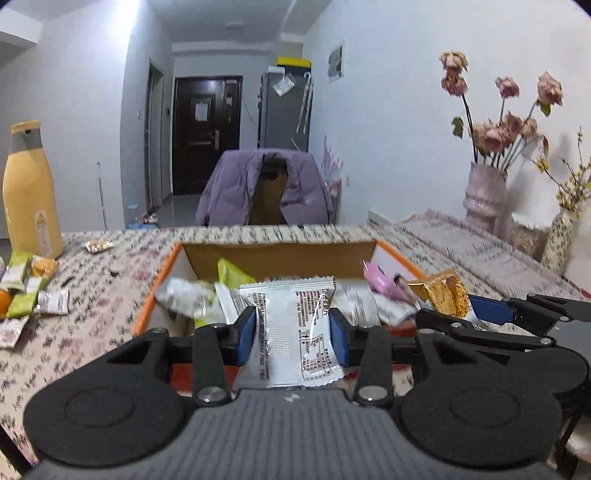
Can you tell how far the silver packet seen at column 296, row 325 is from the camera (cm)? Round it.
15 cm
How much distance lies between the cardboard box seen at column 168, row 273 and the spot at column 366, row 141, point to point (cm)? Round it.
166 cm
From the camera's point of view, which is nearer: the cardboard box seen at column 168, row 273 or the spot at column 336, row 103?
the cardboard box seen at column 168, row 273
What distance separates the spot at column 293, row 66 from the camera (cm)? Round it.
272 cm
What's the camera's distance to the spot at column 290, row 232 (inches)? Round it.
27 in
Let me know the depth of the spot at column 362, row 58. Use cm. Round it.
156 cm
